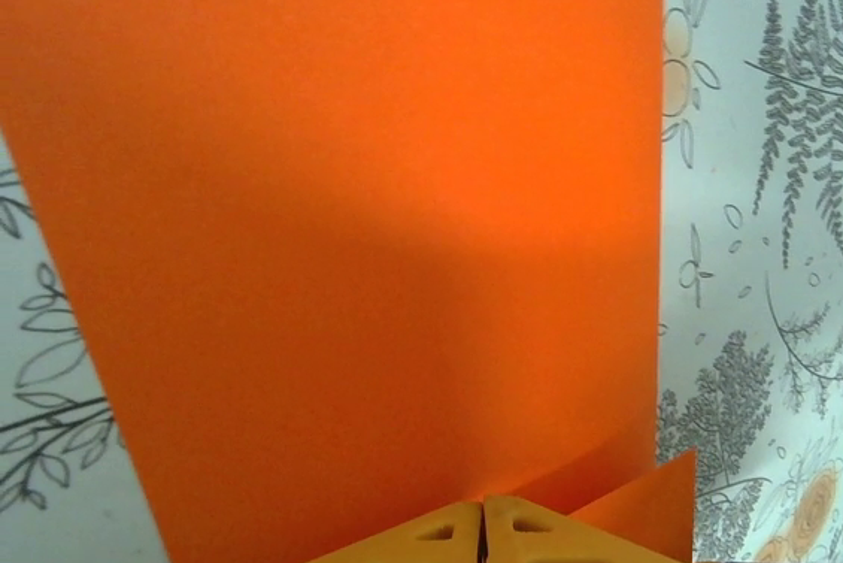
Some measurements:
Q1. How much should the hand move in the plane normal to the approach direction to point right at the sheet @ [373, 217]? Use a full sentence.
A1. For the TCP to aim directly at the sheet @ [373, 217], the required in-plane correction is 1.5 cm to the left and 4.8 cm up.

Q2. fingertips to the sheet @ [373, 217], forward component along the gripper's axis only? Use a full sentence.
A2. Ignoring sideways offset, the sheet @ [373, 217] is ahead of the fingertips along the approach axis by 0.9 cm.

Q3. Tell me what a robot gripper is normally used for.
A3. It is normally used for grasping, holding and moving objects.

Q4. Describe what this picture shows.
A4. A yellow gripper is at the bottom edge in front of a large orange sheet with a raised corner or flap, lying on a pale surface printed with dark drawings of leaves and branches.

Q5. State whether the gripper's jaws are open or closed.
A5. The gripper's jaws are closed or very nearly closed, with their tips together.

